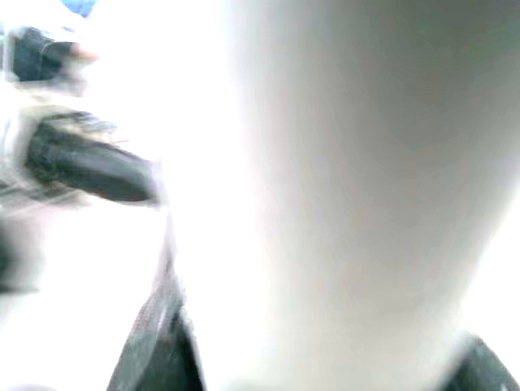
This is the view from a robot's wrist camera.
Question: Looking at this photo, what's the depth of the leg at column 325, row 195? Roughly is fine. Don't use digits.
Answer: five centimetres

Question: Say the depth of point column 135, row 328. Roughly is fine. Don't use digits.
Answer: seven centimetres

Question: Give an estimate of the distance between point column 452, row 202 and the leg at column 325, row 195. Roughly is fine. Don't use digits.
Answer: two centimetres

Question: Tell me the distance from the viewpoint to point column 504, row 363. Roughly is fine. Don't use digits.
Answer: six centimetres

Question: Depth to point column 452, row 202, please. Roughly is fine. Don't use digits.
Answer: five centimetres

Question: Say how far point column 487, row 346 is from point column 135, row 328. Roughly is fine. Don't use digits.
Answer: seven centimetres

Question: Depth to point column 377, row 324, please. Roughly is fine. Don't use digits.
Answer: six centimetres

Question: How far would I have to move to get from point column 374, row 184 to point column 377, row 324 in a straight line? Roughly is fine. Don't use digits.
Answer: three centimetres

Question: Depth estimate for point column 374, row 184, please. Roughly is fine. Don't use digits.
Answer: five centimetres

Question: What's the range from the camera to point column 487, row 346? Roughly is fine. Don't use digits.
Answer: seven centimetres

